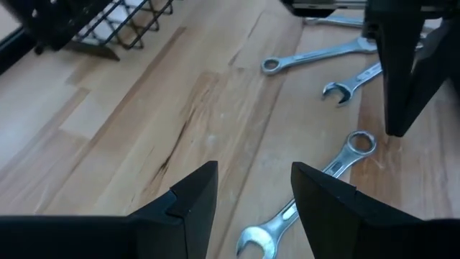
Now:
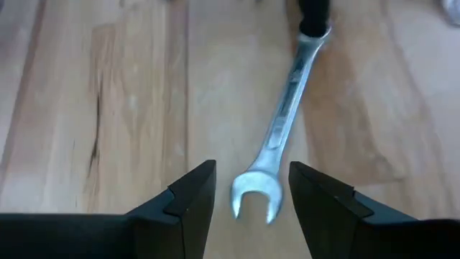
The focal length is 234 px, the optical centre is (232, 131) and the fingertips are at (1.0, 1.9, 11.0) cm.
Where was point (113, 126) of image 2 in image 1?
[188, 151]
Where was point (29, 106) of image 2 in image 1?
[131, 106]
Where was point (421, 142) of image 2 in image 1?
out of view
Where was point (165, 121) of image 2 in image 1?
[230, 167]
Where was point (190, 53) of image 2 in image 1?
[270, 123]
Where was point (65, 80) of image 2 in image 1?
[165, 99]
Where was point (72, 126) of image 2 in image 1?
[156, 137]
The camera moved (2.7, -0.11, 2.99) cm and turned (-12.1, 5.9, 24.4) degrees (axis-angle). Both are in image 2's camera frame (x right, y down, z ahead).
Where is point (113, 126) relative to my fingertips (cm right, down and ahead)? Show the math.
Same point in image 1: (188, 151)
Lens distortion: small
Without the rotation = (188, 151) rotated by (12.1, -5.9, -24.4) degrees = (165, 125)
Parallax in x = 165 - 113 = 52 px
Pixels from centre = 165 - 232 = -67 px
Depth = (focal length * move right - pixels from centre * move ahead) / parallax = (234 * 2.7 - (-67) * 2.99) / 52 = (631.8 - (-200.33)) / 52 = 832.13 / 52 = 16.0 cm
Right of the camera = (x - centre x) * depth / focal length = (113 - 232) * 16.0 / 234 = -8.1 cm
Down from the camera = (y - centre y) * depth / focal length = (126 - 131) * 16.0 / 234 = -0.3 cm
From the fingertips = (right, down, depth) - fingertips = (-8.1, -0.3, 16.0) - (1.0, 1.9, 11.0) = (-9.1, -2.2, 5.0) cm
If I closed now, would that point be between the fingertips? no
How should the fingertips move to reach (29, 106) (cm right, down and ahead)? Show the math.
Same point in image 1: (131, 106)
Lens distortion: small
Without the rotation = (131, 106) rotated by (12.1, -5.9, -24.4) degrees = (86, 107)
Parallax in x = 86 - 29 = 57 px
Pixels from centre = 86 - 232 = -146 px
Depth = (focal length * move right - pixels from centre * move ahead) / parallax = (234 * 2.7 - (-146) * 2.99) / 57 = (631.8 - (-436.54)) / 57 = 1068.34 / 57 = 18.7 cm
Right of the camera: about -16.5 cm
Down from the camera: about -2.0 cm
From the fingertips = (right, down, depth) - fingertips = (-16.5, -2.0, 18.7) - (1.0, 1.9, 11.0) = (-17.5, -3.9, 7.7) cm
If I closed now, would that point be between the fingertips? no
